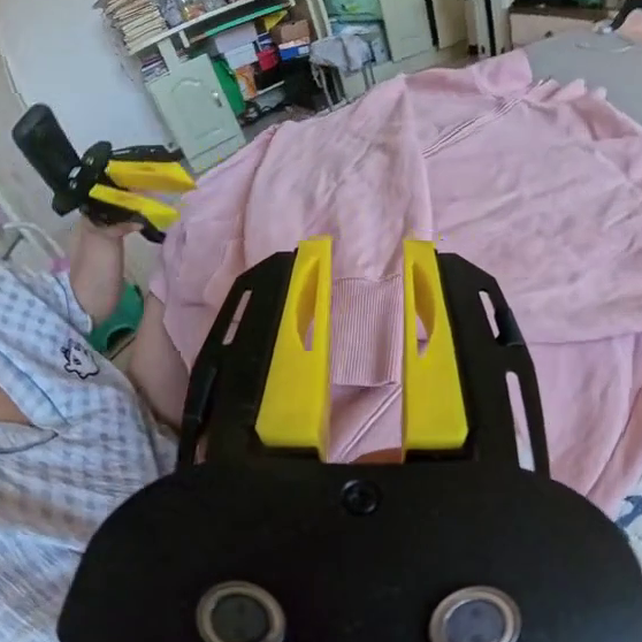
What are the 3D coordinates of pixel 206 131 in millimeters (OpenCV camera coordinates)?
(-884, -1328, 2035)

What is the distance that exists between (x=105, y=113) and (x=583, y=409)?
3.323m

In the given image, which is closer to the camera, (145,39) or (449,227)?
(449,227)

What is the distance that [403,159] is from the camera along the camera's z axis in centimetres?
38.1

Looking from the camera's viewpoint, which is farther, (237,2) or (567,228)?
(237,2)

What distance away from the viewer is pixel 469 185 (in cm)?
32.8

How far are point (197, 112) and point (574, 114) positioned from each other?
233.6cm

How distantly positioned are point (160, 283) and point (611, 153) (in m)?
0.711

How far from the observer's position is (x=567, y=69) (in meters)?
0.486

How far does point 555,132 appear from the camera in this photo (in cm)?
33.3

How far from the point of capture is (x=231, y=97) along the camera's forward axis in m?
2.030

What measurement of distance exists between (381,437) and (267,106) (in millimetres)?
3078

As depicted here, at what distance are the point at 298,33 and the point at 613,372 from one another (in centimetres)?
269.5

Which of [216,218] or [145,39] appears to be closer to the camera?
[216,218]

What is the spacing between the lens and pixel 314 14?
1.653 m

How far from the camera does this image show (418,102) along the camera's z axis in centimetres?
52.1

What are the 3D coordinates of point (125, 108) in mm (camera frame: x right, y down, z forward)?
(-1764, -1688, 2129)

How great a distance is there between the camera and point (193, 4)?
56.08 inches

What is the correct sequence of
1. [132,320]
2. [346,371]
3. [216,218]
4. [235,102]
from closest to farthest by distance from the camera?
[346,371] → [216,218] → [132,320] → [235,102]

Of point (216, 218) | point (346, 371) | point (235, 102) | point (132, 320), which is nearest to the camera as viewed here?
point (346, 371)

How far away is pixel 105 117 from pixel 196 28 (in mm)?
1185

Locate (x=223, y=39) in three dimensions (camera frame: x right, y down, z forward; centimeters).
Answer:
(-82.1, -203.6, 178.2)

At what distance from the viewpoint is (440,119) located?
1.486 ft
